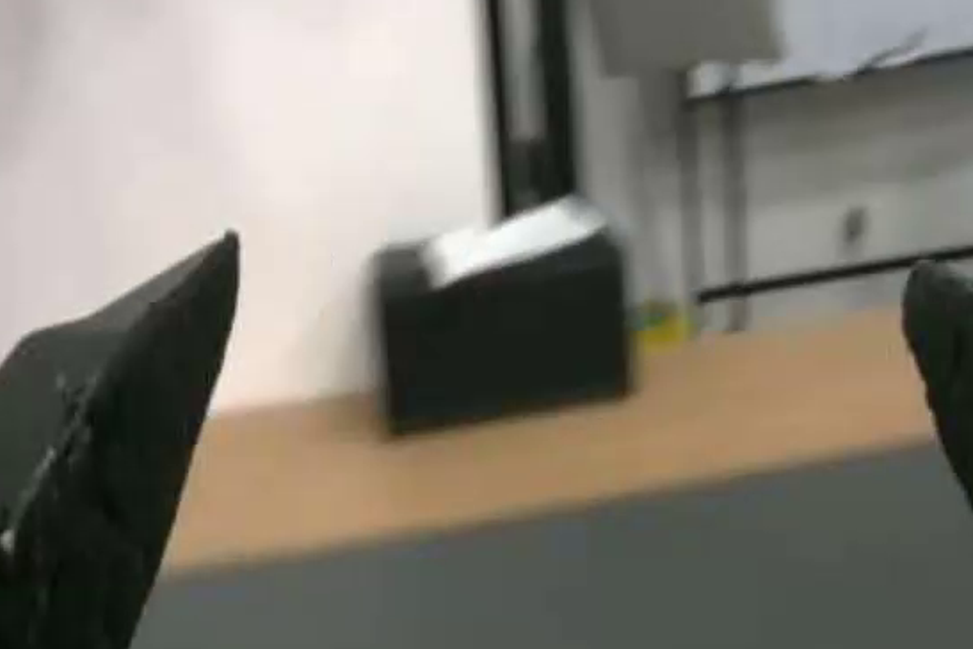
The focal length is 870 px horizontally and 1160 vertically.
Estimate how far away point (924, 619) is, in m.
0.398
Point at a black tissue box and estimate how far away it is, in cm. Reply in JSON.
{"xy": [516, 338], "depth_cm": 68.5}
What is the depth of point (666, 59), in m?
1.992
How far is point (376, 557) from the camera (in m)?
0.505
